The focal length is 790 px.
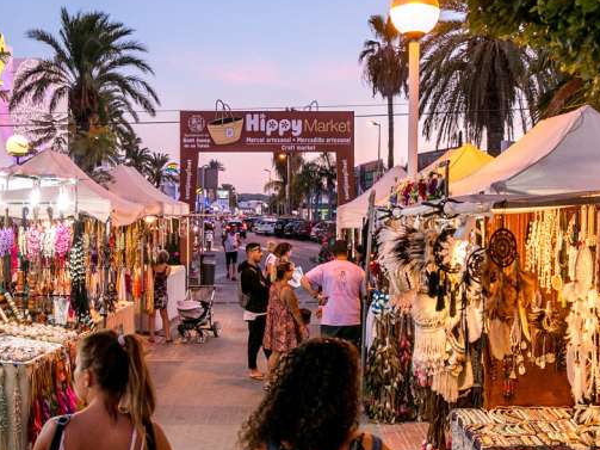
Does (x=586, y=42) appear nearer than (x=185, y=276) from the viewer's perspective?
Yes

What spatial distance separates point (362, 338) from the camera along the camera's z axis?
9.48 meters

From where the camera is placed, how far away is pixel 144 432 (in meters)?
3.11

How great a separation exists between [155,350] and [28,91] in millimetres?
13329

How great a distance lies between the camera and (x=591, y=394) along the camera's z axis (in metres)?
5.10

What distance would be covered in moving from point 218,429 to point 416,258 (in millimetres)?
3522

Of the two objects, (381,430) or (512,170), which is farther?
(381,430)

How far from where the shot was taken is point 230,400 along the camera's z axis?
9.57m

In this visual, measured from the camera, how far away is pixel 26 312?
30.3 feet

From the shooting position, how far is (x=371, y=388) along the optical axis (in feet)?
27.7

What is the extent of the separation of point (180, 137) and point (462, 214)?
18.4 m

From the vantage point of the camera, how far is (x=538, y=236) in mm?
5935

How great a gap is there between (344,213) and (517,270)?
7943 mm

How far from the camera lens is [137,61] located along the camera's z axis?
24.1m

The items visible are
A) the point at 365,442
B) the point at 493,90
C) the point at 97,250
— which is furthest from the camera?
the point at 493,90

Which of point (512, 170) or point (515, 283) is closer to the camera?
point (512, 170)

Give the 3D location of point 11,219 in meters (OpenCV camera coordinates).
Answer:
(-3.78, -0.08, 10.13)

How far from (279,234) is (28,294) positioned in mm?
50670

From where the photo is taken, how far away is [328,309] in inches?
359

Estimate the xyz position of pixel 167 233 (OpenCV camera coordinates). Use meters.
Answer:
(-3.31, 0.21, 19.58)

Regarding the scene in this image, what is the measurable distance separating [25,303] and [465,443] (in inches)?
252

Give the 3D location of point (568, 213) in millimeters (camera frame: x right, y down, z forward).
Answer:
(1950, -88, 5921)

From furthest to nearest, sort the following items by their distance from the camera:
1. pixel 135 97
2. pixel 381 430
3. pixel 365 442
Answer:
pixel 135 97 > pixel 381 430 > pixel 365 442
